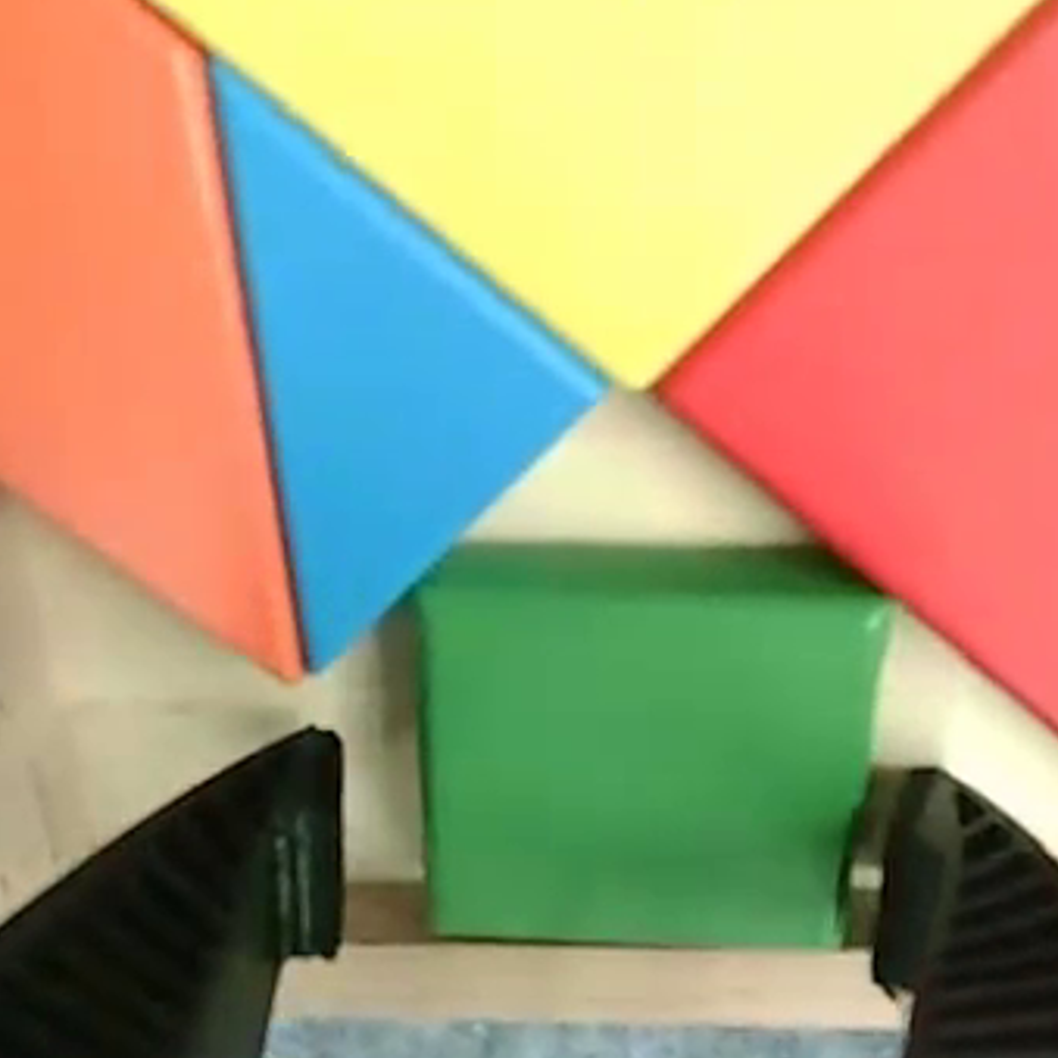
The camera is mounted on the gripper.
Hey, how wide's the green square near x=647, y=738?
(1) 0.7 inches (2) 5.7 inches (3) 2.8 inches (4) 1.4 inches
4
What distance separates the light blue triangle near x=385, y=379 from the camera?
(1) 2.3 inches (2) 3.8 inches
2
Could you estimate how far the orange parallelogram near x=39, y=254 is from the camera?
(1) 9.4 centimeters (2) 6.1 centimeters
1
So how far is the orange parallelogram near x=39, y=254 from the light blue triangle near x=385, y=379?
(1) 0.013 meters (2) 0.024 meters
2
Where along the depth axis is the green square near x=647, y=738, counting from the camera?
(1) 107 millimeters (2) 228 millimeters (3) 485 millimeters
1
